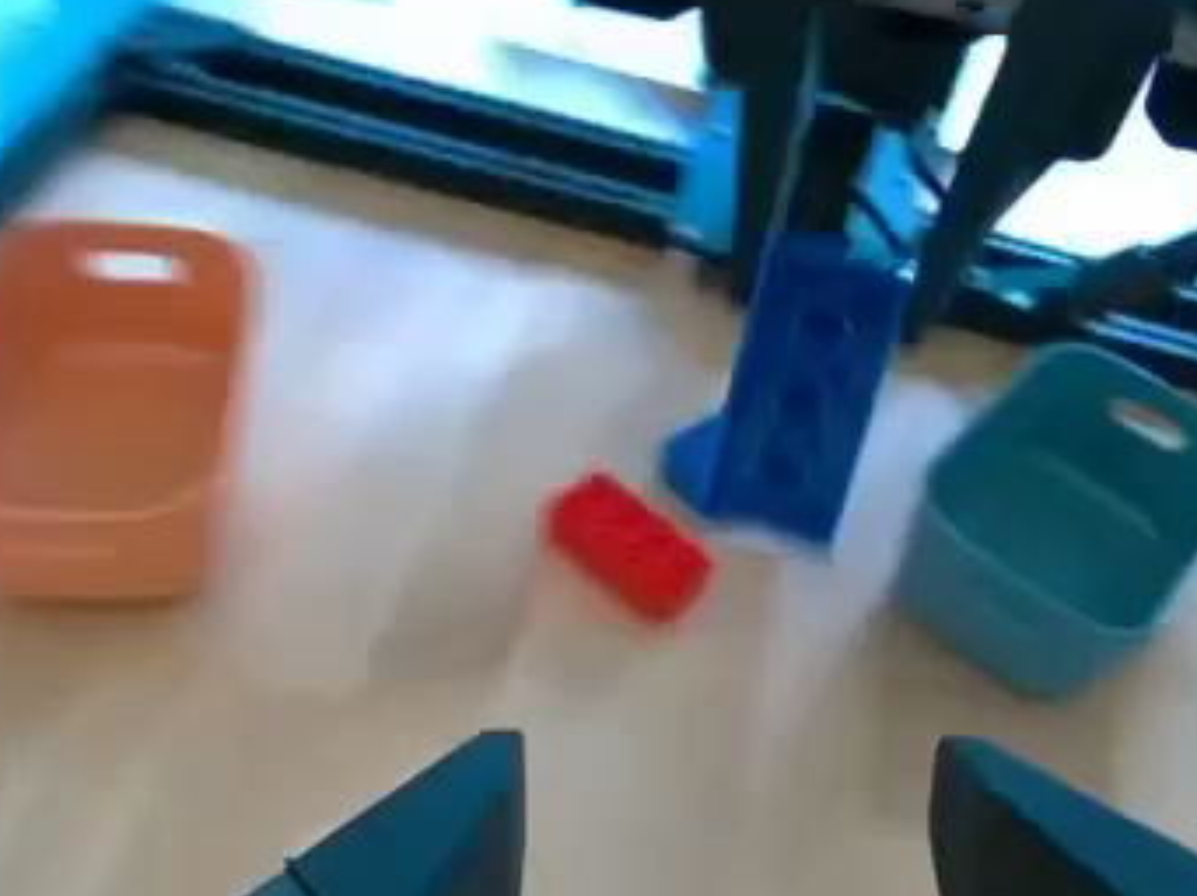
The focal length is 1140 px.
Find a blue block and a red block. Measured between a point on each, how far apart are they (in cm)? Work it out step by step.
Blue block: at (754, 463), depth ≈ 26.1 cm
Red block: at (614, 533), depth ≈ 44.6 cm
Gap in the image plane ≈ 3.5 cm
Depth gap = 44.6 - 26.1 = 18.5 cm
Distance = √(gap in the image plane² + depth gap²) = √(3.5² + 18.5²) = 18.8 cm
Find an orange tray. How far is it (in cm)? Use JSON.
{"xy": [71, 460], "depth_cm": 44.6}
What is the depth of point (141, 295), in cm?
47.4
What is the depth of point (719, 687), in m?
0.432
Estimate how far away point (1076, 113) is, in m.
0.240
